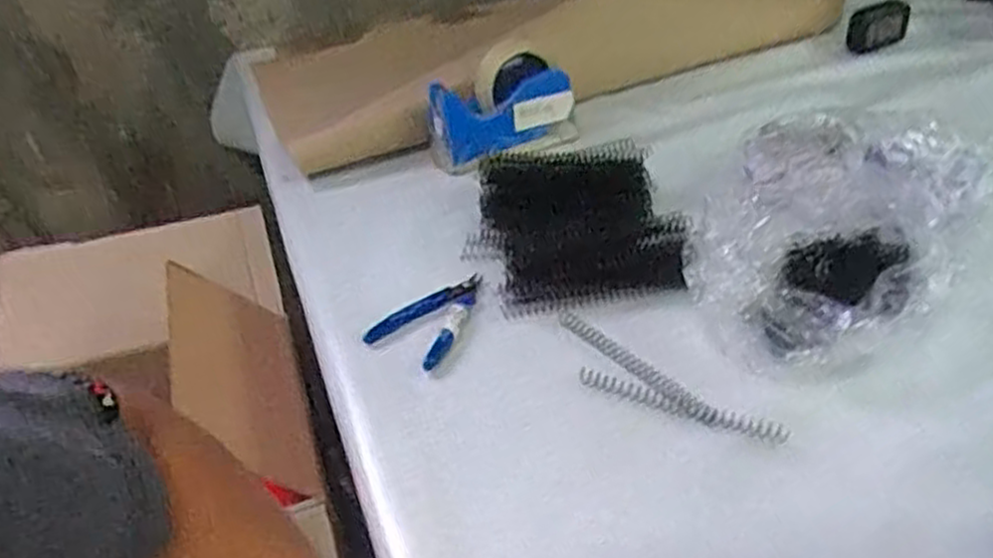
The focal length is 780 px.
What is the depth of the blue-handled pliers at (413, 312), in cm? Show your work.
Edges: (362, 341), (481, 277)
Actual size across the view ≈ 11.2 cm
Size in pixels = √((481 - 362)² + (341 - 277)²) = 135 px
Depth = focal length · actual size / size in pixels = 780 · 11.2 / 135 = 64.7 cm
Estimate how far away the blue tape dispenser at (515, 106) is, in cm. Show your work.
Edges: (429, 130), (573, 87)
Actual size across the view ≈ 16.4 cm
Size in pixels = √((573 - 429)² + (130 - 87)²) = 150 px
Depth = focal length · actual size / size in pixels = 780 · 16.4 / 150 = 85.3 cm
